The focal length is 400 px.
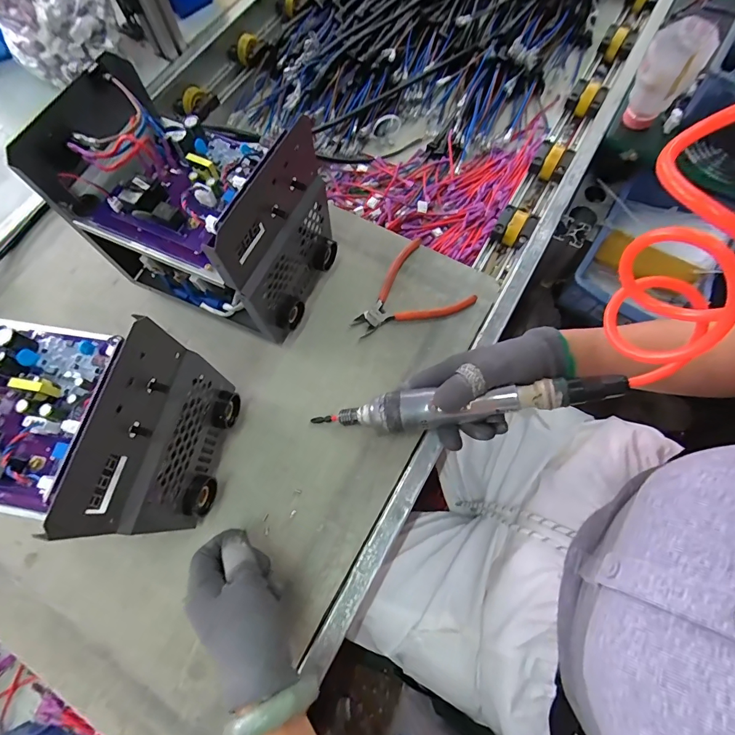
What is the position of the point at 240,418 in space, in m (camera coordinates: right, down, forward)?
(-0.141, 0.057, 0.445)

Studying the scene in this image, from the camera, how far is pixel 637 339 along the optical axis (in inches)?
15.61

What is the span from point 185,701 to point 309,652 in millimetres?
119

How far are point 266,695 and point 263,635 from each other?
0.037 metres

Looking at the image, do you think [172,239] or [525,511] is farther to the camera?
[525,511]

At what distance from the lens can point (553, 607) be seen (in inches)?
14.65

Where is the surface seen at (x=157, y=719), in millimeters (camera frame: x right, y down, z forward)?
(-187, 315, 356)

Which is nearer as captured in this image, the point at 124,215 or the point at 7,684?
the point at 124,215

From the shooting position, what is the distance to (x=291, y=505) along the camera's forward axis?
0.412 metres

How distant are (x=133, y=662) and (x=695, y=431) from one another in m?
0.690

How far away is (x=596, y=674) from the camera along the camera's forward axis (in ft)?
0.767

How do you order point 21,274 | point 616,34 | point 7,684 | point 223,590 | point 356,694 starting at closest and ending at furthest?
point 223,590 < point 7,684 < point 21,274 < point 616,34 < point 356,694

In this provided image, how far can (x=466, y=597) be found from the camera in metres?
0.450

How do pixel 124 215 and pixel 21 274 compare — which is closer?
pixel 124 215

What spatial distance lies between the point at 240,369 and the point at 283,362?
5.1 centimetres

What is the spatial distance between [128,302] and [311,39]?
0.548 m

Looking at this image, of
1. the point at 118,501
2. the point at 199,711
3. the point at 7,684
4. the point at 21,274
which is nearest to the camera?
the point at 118,501

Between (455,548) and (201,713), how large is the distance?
297mm

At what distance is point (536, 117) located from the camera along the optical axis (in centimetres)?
67.8

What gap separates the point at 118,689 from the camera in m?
0.364

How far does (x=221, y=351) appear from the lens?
0.483m

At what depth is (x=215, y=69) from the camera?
0.693 meters

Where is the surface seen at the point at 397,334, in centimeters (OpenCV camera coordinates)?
(3.6, -3.9, 46.9)
